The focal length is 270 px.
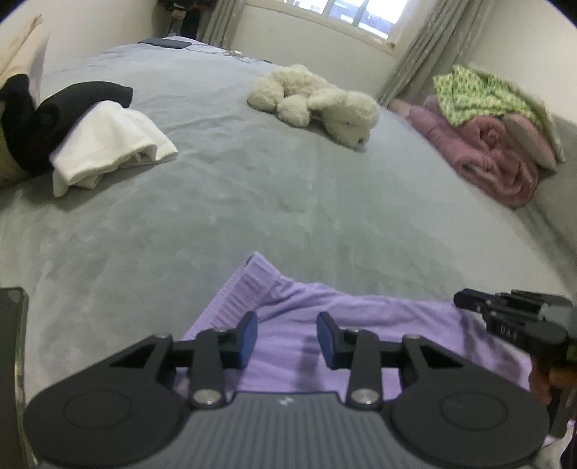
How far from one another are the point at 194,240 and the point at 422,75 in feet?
8.12

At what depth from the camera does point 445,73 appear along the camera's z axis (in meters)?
1.66

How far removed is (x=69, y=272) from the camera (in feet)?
0.46

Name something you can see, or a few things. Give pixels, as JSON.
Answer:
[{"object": "purple garment", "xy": [361, 321]}]

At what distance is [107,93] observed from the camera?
215 millimetres

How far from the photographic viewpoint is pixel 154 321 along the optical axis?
148mm

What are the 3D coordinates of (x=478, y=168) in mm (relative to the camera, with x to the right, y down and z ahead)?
(738, -330, 805)

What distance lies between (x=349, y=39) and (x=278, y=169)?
228.9cm

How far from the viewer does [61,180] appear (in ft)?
0.53

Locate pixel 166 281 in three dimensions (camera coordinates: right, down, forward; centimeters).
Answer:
(-8.1, 1.9, 17.0)

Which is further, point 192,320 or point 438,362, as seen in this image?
point 192,320

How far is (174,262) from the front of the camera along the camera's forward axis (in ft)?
0.60

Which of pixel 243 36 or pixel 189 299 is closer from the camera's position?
pixel 189 299

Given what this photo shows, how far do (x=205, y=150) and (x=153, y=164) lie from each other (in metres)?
0.07

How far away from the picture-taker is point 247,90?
568 mm

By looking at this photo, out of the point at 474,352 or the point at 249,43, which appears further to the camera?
the point at 249,43

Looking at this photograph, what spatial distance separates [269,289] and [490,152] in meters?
1.10

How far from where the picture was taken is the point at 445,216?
0.46m
